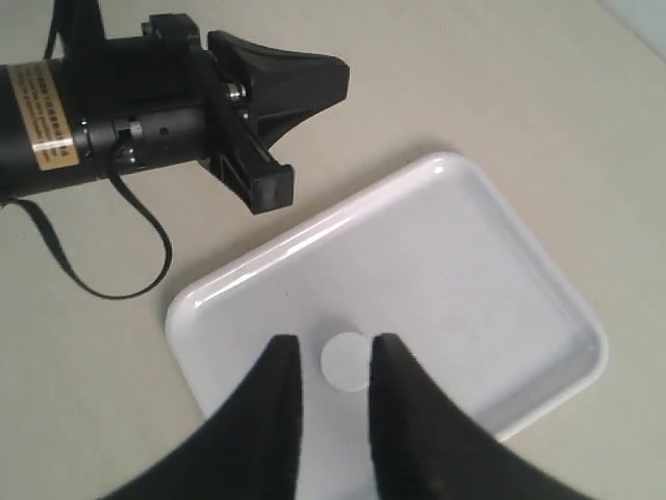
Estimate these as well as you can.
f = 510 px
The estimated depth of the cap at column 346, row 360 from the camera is 35.3 cm.
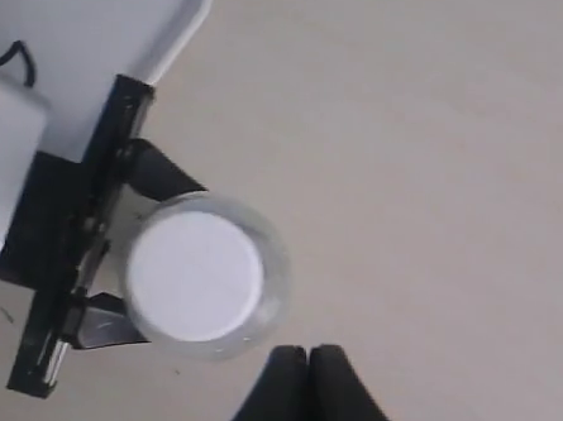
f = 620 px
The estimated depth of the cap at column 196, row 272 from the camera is 19.1 cm.
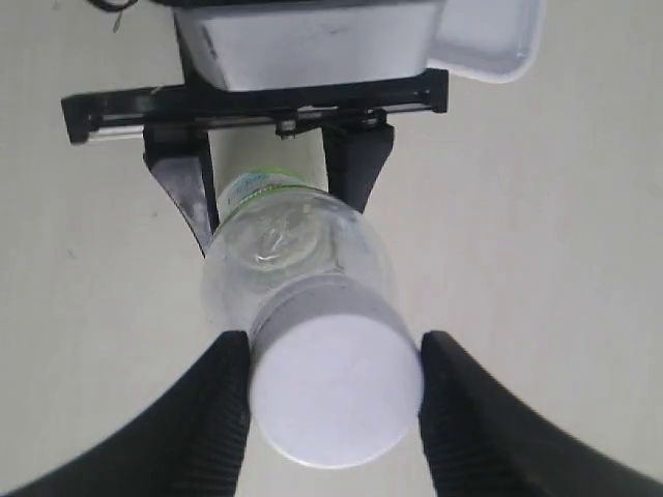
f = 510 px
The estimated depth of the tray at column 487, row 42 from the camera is 36.1 cm.
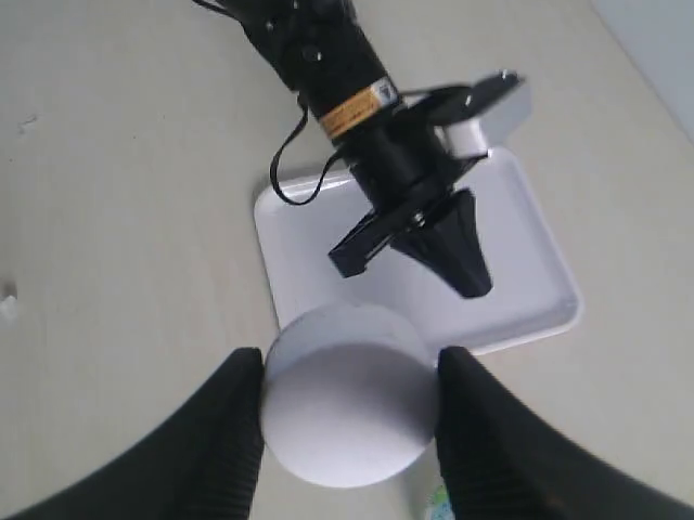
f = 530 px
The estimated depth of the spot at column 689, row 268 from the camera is 50.1 cm.
